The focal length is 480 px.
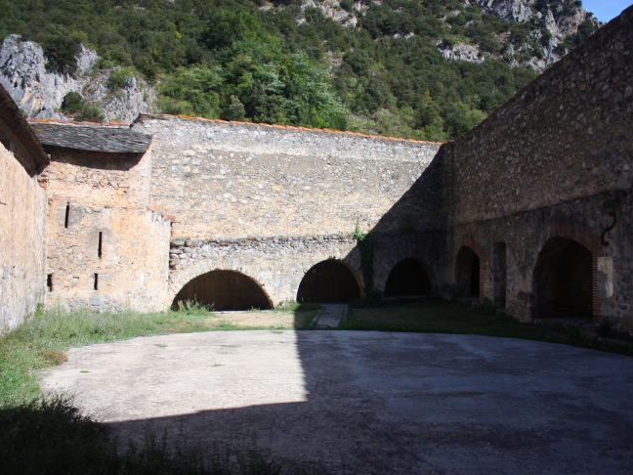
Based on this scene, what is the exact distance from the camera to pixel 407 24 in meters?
60.7

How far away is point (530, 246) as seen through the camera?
10.4m

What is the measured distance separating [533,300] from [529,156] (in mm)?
3237

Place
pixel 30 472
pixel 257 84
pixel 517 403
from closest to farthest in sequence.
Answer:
pixel 30 472 < pixel 517 403 < pixel 257 84

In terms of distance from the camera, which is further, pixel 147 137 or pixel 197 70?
pixel 197 70

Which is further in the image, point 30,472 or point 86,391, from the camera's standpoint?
point 86,391

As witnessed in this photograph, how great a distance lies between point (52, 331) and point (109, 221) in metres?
3.22

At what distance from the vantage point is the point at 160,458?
304 cm

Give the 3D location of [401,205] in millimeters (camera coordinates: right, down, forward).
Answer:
(2737, -1015, 15268)

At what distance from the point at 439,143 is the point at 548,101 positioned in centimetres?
606

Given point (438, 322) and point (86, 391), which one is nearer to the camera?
point (86, 391)

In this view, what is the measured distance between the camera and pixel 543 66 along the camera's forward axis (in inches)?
2288

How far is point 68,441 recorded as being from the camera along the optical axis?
10.4 feet

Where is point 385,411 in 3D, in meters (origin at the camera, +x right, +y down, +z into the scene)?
(0.64, 1.61, 4.41)

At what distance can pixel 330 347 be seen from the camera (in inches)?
309

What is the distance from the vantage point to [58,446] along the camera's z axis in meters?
3.11

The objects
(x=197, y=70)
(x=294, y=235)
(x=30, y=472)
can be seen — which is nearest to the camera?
(x=30, y=472)

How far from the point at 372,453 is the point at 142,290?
8.69m

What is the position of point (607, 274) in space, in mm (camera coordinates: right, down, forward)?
(5022, 633, 8157)

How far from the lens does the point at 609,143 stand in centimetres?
829

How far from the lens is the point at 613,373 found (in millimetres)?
5887

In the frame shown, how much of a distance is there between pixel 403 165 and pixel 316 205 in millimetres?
3313

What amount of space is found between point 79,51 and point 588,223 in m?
38.8
